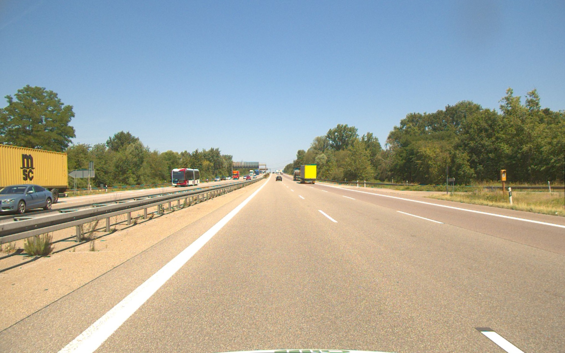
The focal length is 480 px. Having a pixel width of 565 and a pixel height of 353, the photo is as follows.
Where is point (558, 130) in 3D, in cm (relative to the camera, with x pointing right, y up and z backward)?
(3753, 568, -6576)

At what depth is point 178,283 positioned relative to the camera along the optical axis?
22.3 feet

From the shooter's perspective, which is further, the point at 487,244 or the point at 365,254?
the point at 487,244

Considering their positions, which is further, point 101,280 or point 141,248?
point 141,248

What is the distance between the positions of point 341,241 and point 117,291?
634 cm

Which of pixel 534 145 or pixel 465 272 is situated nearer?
pixel 465 272

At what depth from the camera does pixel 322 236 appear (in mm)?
12287

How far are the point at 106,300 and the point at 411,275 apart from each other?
4529 millimetres

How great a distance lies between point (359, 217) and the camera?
18615 mm

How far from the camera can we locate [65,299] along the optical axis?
5.92 m

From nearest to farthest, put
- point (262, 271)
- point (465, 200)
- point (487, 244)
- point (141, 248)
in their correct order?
point (262, 271) < point (141, 248) < point (487, 244) < point (465, 200)

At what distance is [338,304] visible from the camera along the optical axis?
585 cm

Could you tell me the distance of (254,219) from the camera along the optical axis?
56.7 ft

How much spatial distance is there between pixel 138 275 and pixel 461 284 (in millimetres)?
4889

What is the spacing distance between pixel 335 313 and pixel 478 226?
11.4m

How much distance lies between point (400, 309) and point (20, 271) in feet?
19.9

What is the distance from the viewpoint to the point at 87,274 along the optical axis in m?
7.39

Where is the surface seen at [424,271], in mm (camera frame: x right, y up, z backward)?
(2282, -1554, -7917)

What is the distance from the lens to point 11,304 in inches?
223

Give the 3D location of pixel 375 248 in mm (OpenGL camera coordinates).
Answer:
(1952, -1571, -10466)

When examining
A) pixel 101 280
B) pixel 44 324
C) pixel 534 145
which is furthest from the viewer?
pixel 534 145

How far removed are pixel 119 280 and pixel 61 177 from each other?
1277 inches

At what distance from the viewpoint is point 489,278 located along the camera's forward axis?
295 inches
